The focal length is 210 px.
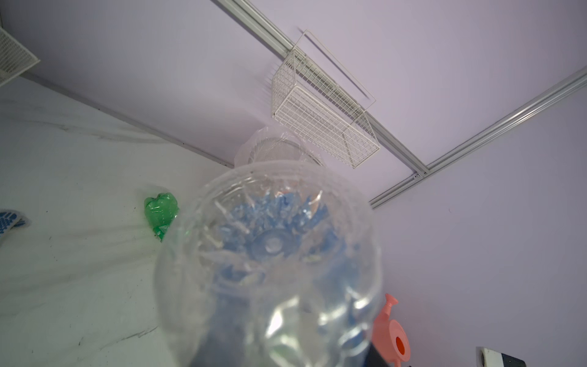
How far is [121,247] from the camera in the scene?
40.8 cm

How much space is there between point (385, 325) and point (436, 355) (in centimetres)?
19.5

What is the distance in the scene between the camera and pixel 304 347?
0.06 meters

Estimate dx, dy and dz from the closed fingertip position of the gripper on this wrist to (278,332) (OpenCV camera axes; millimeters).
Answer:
(-2, -5, -27)

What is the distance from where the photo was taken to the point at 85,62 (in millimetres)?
475

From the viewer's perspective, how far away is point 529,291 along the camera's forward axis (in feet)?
1.77

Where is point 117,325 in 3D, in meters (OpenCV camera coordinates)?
(-0.288, 0.230, 0.349)

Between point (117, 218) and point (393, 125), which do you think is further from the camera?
point (393, 125)

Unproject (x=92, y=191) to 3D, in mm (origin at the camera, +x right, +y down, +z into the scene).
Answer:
(-404, 21, 425)

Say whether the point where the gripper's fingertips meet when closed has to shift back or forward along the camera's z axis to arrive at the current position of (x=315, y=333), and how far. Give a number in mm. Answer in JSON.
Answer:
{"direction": "forward", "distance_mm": 121}

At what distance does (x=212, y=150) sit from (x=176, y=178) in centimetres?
16.6

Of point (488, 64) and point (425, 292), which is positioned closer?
point (488, 64)

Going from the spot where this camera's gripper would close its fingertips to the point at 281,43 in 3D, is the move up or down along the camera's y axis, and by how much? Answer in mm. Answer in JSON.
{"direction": "up", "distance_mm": 338}

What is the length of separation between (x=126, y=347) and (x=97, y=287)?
106 millimetres

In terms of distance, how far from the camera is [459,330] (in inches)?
24.41

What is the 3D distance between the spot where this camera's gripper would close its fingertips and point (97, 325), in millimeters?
428

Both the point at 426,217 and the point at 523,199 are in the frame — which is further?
the point at 426,217

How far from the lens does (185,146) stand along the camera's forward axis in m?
0.64

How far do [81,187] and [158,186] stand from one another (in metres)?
0.14

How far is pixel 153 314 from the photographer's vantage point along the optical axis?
1.267 ft

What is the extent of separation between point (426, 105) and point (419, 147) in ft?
0.56

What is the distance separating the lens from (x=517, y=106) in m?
0.64

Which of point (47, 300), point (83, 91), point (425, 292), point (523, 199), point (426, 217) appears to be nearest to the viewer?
point (47, 300)

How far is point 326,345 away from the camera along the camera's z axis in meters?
0.21

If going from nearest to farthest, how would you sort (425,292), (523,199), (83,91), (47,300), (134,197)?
(47,300) < (134,197) < (83,91) < (523,199) < (425,292)

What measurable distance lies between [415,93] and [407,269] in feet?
1.94

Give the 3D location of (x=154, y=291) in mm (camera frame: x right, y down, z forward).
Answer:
(-261, 202, 403)
